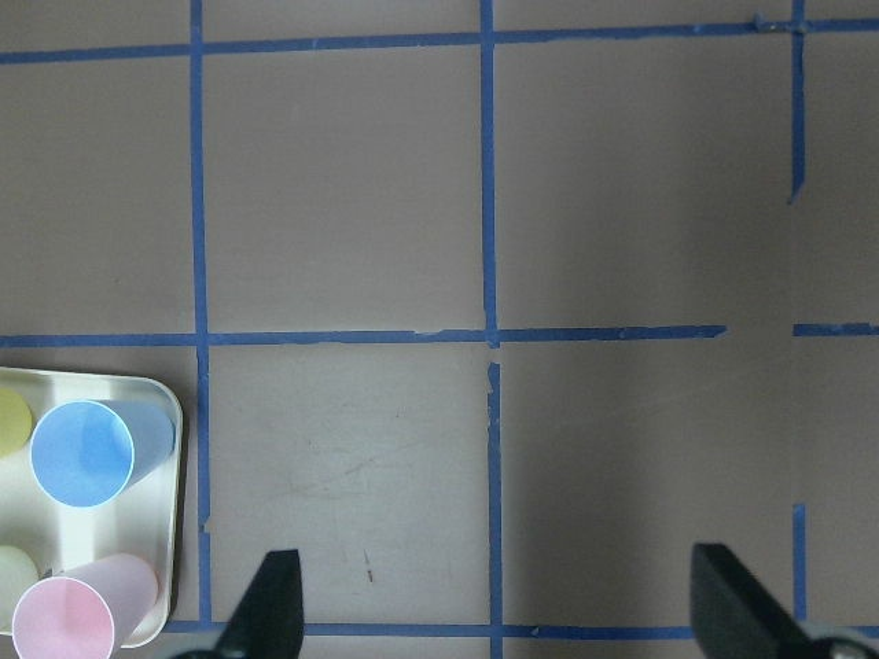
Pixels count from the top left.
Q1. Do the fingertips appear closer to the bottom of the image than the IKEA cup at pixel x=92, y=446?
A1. yes

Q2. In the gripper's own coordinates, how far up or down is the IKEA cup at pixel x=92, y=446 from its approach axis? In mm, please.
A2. down by 67 millimeters

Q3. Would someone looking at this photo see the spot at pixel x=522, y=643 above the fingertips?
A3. no

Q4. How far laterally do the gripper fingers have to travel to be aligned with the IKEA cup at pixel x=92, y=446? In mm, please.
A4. left by 286 millimeters

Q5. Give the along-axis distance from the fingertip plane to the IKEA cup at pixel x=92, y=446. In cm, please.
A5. 33.0 centimeters

